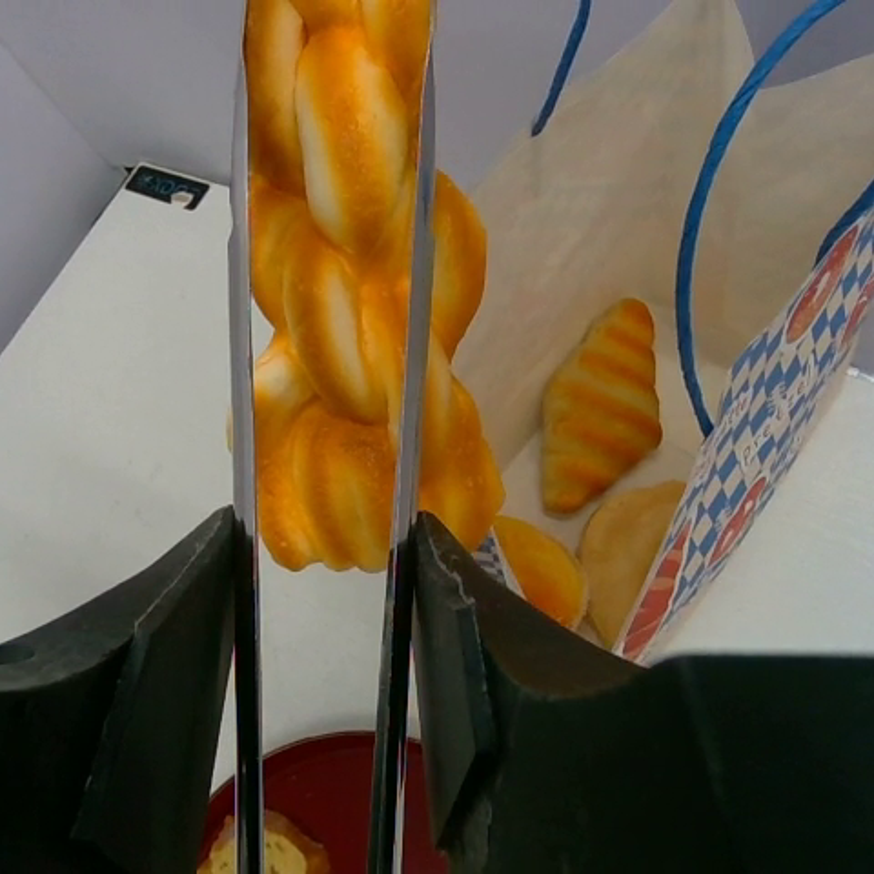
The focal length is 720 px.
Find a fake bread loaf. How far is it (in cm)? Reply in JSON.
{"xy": [601, 405], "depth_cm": 46.0}
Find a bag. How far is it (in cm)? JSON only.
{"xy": [783, 190], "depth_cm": 32.7}
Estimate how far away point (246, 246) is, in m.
0.154
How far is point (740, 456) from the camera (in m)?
0.273
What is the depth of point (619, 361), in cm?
46.7
